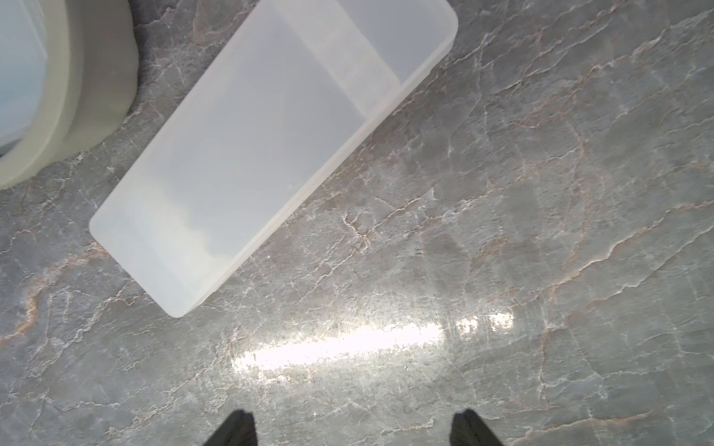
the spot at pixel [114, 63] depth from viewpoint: 5.9 in
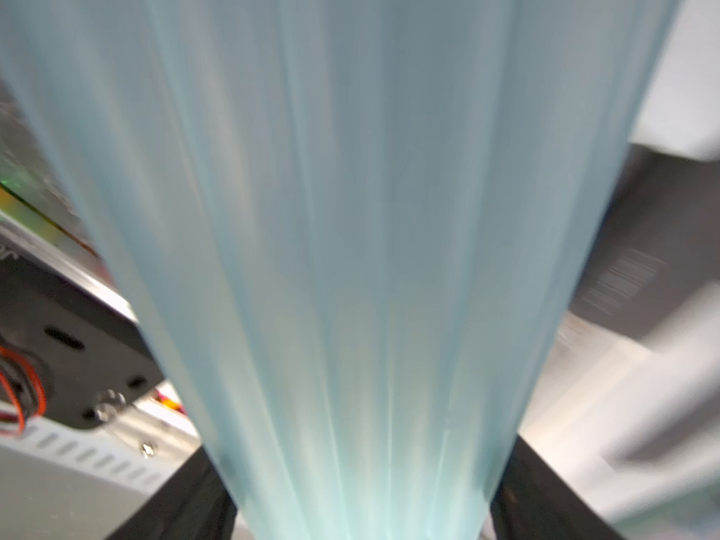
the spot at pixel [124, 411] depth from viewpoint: 6.3 in
